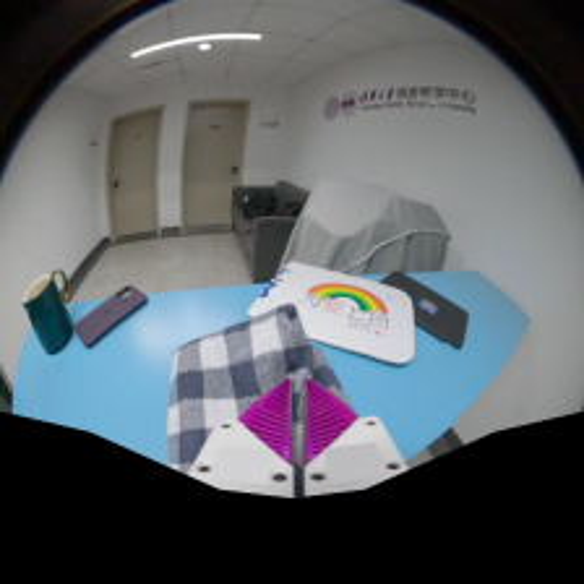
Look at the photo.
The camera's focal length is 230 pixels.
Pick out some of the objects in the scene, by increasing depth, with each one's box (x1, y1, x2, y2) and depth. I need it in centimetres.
- purple smartphone: [76, 287, 149, 347]; 29.0 cm
- white drawing board: [248, 261, 415, 365]; 40.6 cm
- black laptop: [381, 271, 469, 349]; 43.1 cm
- gray fabric cover: [282, 180, 451, 274]; 80.5 cm
- gray sofa: [232, 180, 308, 282]; 169.1 cm
- beige door: [110, 110, 162, 237]; 213.9 cm
- black bag: [240, 193, 276, 219]; 250.7 cm
- beige door: [182, 104, 248, 229]; 269.6 cm

